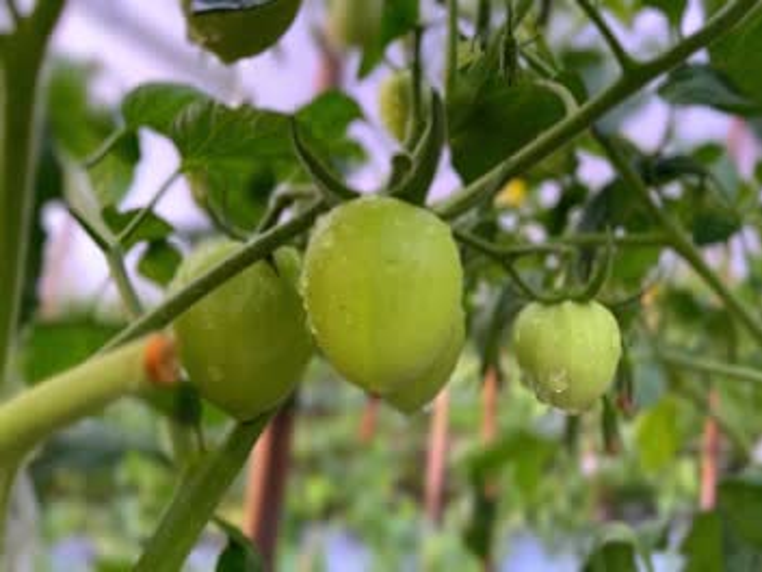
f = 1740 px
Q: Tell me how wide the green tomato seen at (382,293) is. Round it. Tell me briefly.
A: The real-world width of the green tomato seen at (382,293) is close to 4cm.
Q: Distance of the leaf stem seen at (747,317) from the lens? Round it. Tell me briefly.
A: Seen from the camera, the leaf stem seen at (747,317) lies at a depth of 63cm.
